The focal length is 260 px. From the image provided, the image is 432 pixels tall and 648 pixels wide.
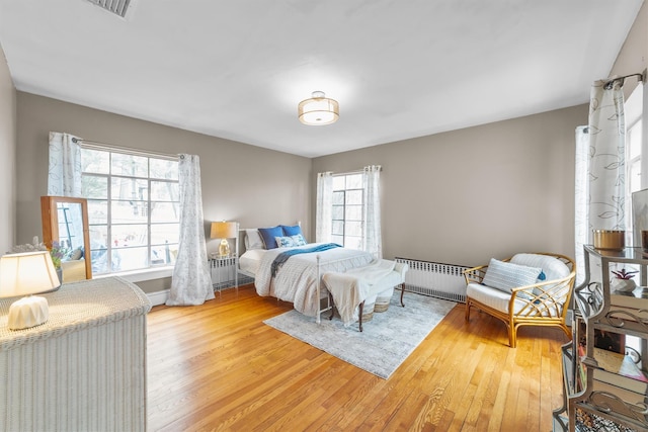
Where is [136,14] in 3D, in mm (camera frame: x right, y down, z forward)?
(-1249, -1340, 1727)

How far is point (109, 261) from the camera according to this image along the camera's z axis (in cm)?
353

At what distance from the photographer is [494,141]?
3666 millimetres

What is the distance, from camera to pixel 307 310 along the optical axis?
3.31 m

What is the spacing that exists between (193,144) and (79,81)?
1.64 m

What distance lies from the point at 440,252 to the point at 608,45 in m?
2.89

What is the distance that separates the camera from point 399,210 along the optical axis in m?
4.65

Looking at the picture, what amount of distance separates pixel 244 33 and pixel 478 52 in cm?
184

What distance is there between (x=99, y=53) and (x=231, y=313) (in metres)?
3.09

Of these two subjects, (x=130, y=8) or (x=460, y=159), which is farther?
(x=460, y=159)

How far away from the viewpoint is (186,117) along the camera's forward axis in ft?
11.9

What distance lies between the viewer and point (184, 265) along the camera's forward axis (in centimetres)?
392

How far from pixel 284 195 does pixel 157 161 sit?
2.39 metres

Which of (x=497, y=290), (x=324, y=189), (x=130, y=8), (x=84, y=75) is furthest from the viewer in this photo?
(x=324, y=189)

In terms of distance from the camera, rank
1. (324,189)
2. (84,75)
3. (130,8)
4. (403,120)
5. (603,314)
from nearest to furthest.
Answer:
(603,314) < (130,8) < (84,75) < (403,120) < (324,189)

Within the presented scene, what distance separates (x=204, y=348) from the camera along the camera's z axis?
2.65m

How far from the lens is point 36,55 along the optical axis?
2201 millimetres

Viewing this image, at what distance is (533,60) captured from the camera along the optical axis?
7.24 ft

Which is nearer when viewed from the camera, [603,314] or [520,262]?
[603,314]

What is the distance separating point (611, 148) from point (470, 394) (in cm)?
201

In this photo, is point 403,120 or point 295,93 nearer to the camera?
point 295,93

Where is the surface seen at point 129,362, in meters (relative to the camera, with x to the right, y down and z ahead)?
(-0.88, 0.66, 1.17)

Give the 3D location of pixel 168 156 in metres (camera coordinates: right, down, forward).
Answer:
(-2.35, -0.90, 3.92)
